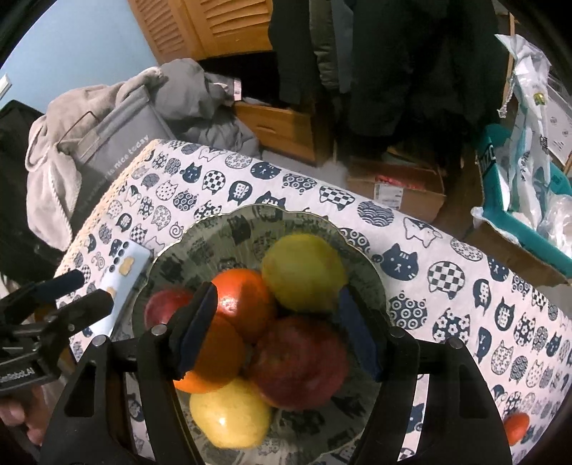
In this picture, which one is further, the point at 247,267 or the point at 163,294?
the point at 247,267

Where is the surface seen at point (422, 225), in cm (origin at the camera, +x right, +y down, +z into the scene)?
(15.0, -0.6, 19.3)

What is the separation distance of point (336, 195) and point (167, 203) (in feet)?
0.793

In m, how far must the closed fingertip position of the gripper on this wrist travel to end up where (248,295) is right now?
0.045

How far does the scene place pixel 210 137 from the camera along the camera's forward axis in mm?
672

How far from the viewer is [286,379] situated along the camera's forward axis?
115mm

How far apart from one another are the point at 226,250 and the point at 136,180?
0.814ft

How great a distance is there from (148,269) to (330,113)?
0.638m

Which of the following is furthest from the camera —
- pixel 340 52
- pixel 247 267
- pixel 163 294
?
pixel 340 52

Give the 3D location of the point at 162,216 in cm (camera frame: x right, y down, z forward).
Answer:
(-17.2, -2.3, 30.1)

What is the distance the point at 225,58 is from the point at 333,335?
90.0cm

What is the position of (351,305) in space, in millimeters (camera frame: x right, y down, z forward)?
(34, 33, 92)

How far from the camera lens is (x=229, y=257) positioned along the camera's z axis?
24.8cm

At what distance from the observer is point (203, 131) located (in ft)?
2.169

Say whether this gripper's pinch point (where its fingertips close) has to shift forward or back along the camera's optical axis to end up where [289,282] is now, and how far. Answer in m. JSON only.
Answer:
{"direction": "forward", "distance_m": 0.020}

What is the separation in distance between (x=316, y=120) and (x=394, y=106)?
0.325 m

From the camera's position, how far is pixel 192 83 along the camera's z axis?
1.696 feet

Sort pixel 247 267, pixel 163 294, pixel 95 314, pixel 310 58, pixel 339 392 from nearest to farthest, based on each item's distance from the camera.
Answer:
pixel 95 314 < pixel 339 392 < pixel 163 294 < pixel 247 267 < pixel 310 58

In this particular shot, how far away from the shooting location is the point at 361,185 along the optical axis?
0.517 m

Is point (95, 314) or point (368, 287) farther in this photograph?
point (368, 287)

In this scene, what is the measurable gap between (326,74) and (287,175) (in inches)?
10.39

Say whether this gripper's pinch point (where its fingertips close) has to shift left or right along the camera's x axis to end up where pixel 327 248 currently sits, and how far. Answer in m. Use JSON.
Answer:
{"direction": "right", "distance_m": 0.035}

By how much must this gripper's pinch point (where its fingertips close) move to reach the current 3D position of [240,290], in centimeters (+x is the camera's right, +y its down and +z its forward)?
(-3.0, 0.9, 3.8)

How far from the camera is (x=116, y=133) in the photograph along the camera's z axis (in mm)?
333

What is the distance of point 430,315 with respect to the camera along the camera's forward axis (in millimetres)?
150

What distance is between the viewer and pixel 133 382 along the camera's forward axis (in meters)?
0.179

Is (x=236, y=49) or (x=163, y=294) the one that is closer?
(x=163, y=294)
